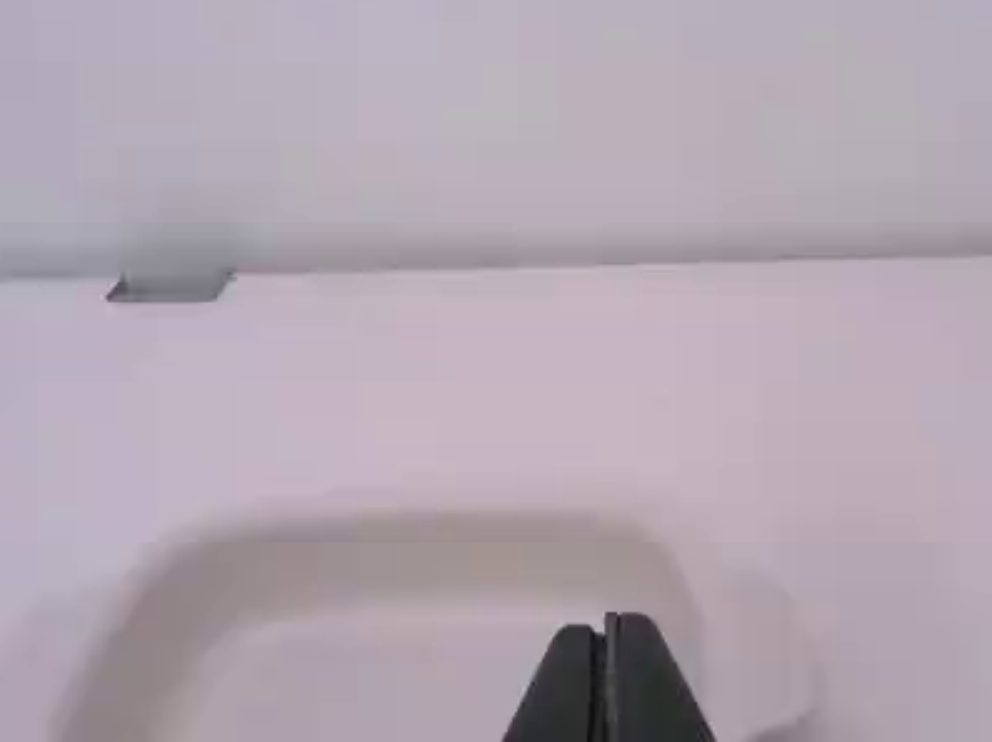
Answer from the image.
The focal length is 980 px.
[request] In image terms, is the white dish @ x=273, y=715 left of the end effector? Return JSON.
[reply] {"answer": true}
[request] i need the depth for the white dish @ x=273, y=715
Answer in cm. Round it. Return JSON.
[reply] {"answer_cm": 31}
[request] In the wrist camera's image, what's the vertical gap between the white dish @ x=273, y=715 and the gripper's pointing direction, in cm? Round it. Return JSON. Use signs: + is up.
[reply] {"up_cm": -18}
